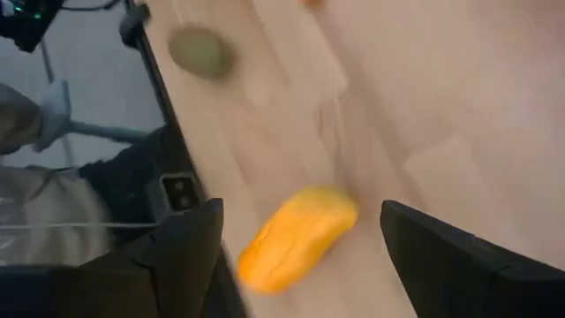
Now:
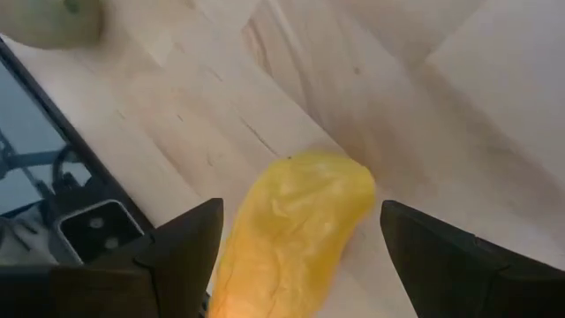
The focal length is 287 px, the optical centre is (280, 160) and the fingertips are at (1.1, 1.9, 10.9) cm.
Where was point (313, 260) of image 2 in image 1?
[315, 241]
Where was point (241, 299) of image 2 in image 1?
[269, 249]
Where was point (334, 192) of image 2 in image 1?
[336, 210]
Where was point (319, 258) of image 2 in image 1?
[318, 241]
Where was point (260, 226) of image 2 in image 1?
[293, 214]
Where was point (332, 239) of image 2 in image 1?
[328, 233]
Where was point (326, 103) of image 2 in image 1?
[346, 166]
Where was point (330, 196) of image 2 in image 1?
[334, 211]
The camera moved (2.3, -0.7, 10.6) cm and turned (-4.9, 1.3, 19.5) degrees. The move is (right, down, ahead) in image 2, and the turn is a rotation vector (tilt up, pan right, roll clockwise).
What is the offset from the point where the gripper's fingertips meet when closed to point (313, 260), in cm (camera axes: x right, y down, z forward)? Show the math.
Match in image 1: (315, 241)
Lens distortion: small
Corrected for the turn = (315, 241) rotated by (4.9, -1.3, -19.5) degrees = (328, 201)
Disparity in y = 201 − 260 = -59 px
Pixels from centre = 201 − 160 = 41 px
Depth = (focal length × move down − pixels from centre × move ahead) ÷ disparity = (287 × (-0.7) − 41 × 10.6) ÷ (-59) = (-200.9 − 434.6) ÷ (-59) = -635.5 ÷ (-59) = 10.8 cm
Right of the camera = (x − centre x) × depth ÷ focal length = (313 − 280) × 10.8 ÷ 287 = 1.2 cm
Down from the camera = (y − centre y) × depth ÷ focal length = (260 − 160) × 10.8 ÷ 287 = 3.8 cm
Offset = (right, down, depth) − fingertips = (1.2, 3.8, 10.8) − (1.1, 1.9, 10.9) = (0.1, 1.9, -0.1) cm
Would closing now pinch that exact spot? maybe
